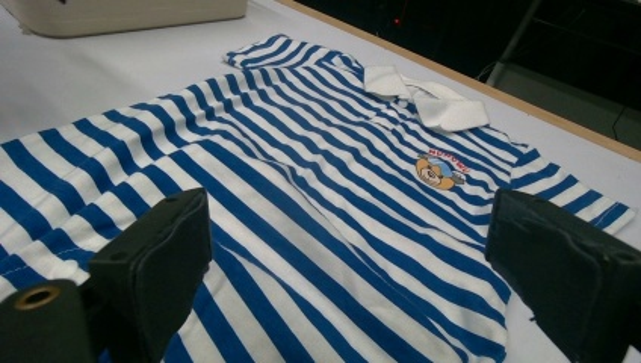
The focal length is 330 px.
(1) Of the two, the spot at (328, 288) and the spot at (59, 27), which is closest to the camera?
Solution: The spot at (328, 288)
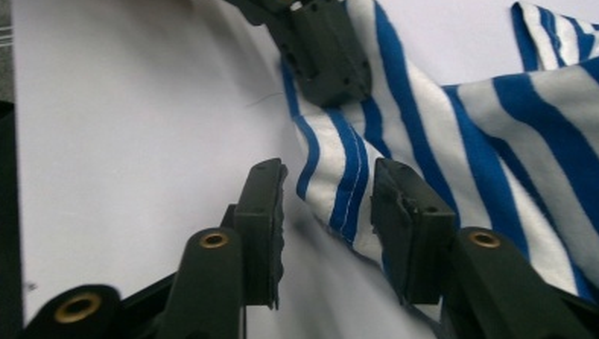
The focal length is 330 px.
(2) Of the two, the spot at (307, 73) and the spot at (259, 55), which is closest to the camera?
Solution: The spot at (307, 73)
